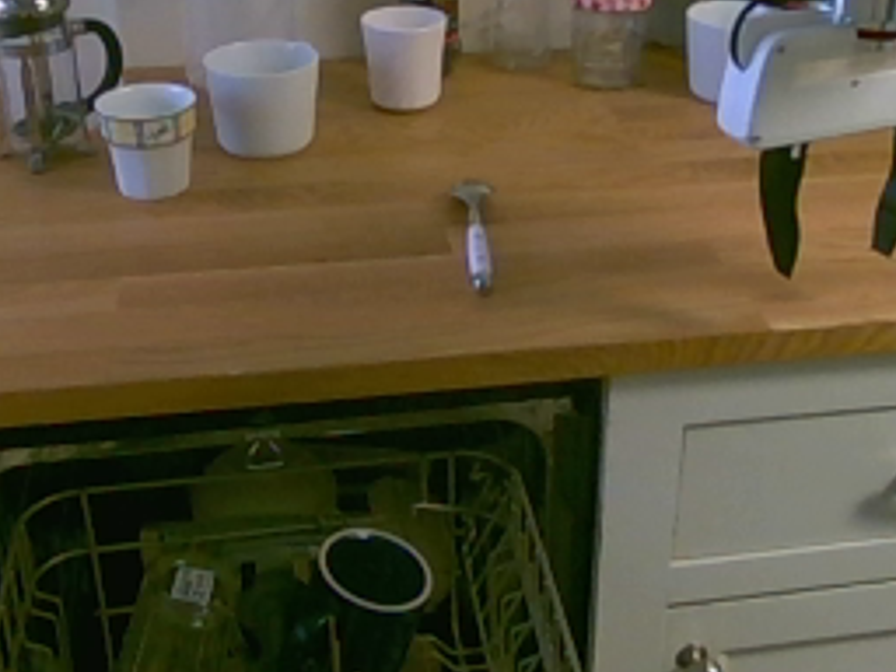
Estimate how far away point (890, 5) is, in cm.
82.3
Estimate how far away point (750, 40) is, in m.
0.835
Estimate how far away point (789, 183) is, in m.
0.881
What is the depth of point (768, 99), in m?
0.840
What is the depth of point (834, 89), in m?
0.858
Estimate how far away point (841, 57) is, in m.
0.854
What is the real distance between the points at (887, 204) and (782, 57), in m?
0.171
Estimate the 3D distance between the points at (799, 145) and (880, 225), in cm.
12.1
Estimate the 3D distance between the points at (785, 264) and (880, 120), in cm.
10.9
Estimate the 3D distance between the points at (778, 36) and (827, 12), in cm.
4.0
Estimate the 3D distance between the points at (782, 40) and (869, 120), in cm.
9.5
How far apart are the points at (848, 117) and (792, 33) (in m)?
0.077
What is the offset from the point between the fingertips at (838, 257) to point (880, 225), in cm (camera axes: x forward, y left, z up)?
1.6, -3.3, 2.1
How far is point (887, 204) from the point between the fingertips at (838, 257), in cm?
5.0
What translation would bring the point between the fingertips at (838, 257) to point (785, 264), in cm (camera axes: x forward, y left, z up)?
-2.7, 4.2, -0.4
